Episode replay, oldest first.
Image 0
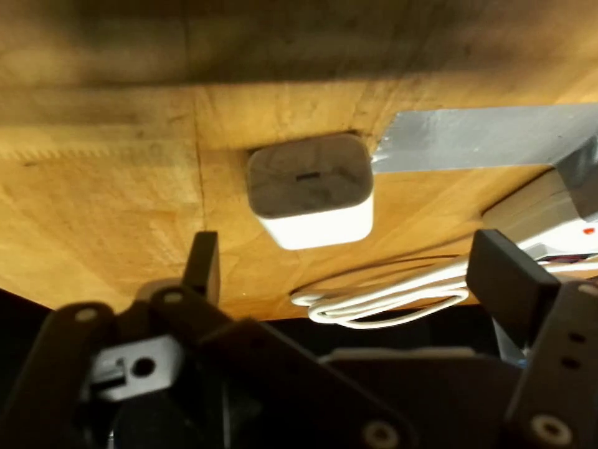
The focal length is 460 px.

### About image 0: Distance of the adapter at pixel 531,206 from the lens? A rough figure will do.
22 cm.

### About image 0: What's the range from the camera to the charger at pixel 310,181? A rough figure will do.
15 cm.

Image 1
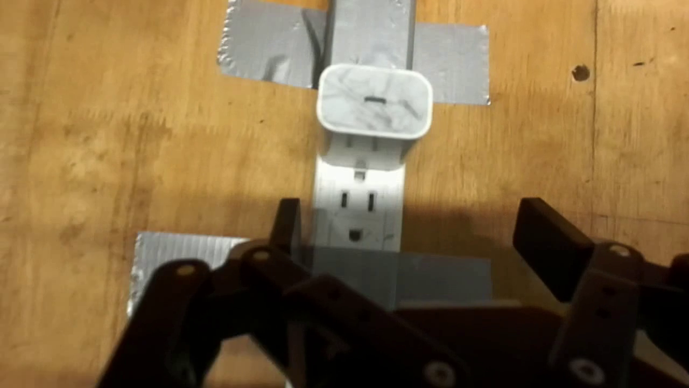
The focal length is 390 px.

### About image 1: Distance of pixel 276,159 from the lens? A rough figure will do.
22 cm.

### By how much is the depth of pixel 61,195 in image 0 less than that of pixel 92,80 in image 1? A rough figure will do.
5 cm.

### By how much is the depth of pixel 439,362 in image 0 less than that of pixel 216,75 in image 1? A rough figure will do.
13 cm.

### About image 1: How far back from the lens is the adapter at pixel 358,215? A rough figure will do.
19 cm.

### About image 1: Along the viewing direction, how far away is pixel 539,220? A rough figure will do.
15 cm.

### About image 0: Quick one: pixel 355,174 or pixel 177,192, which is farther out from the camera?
Pixel 177,192.

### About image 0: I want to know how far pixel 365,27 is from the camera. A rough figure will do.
11 cm.

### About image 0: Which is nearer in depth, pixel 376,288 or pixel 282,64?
Pixel 282,64.

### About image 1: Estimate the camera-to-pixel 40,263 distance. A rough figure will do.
21 cm.

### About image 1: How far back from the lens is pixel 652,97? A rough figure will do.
23 cm.

